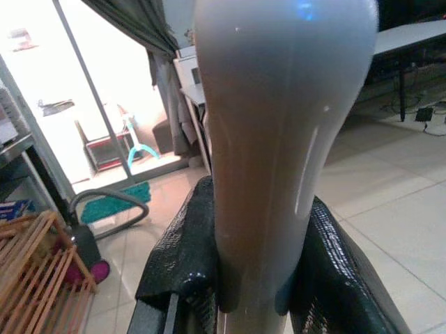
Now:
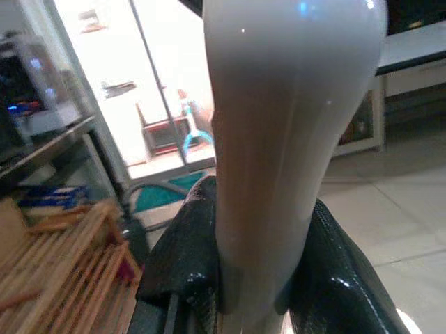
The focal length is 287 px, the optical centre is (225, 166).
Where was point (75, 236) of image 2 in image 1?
[22, 241]
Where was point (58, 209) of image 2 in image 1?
[0, 221]
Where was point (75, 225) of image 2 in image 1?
[22, 231]
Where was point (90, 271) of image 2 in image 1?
[38, 276]
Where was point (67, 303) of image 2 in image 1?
[15, 307]
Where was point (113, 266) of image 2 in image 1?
[62, 267]
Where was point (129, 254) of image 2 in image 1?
[77, 257]
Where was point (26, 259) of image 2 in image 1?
out of view
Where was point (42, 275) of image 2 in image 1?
out of view
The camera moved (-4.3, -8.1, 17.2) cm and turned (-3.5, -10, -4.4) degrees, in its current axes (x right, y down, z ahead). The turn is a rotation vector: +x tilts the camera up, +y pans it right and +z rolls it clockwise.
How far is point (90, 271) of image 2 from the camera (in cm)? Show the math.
Match in image 1: (38, 276)
Lens distortion: small
Without the rotation = (38, 276) rotated by (3.5, 10, 4.4) degrees = (99, 236)
Disparity in y = 236 - 271 = -35 px
Pixels from centre = 236 - 166 = 70 px
Depth = (focal length * move down - pixels from centre * move ahead) / disparity = (287 * (-8.1) - 70 * 17.2) / (-35) = (-2324.7 - 1204) / (-35) = -3528.7 / (-35) = 100.8 cm
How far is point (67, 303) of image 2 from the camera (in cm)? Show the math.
Match in image 1: (15, 307)
Lens distortion: small
Without the rotation = (15, 307) rotated by (3.5, 10, 4.4) degrees = (80, 260)
Disparity in y = 260 - 303 = -43 px
Pixels from centre = 260 - 166 = 94 px
Depth = (focal length * move down - pixels from centre * move ahead) / disparity = (287 * (-8.1) - 94 * 17.2) / (-43) = (-2324.7 - 1616.8) / (-43) = -3941.5 / (-43) = 91.7 cm
